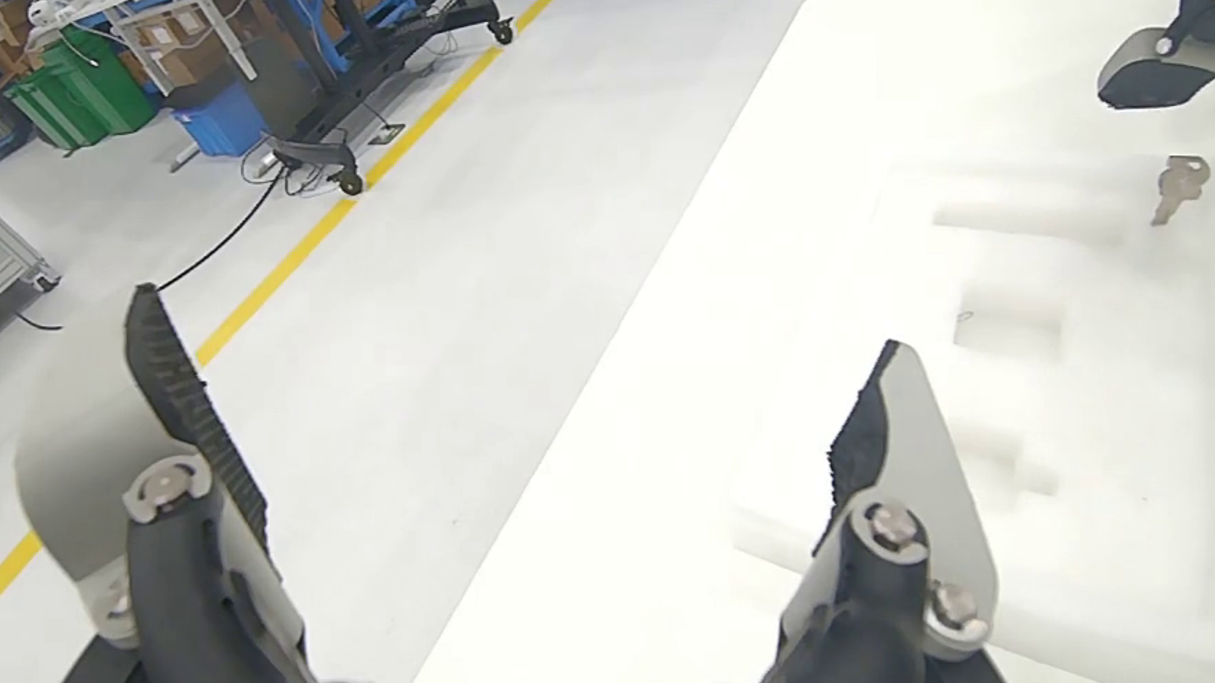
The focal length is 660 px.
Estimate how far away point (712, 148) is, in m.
1.641
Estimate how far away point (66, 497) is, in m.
0.084
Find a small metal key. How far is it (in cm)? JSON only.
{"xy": [1182, 179], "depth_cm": 33.5}
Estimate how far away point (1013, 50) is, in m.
0.551
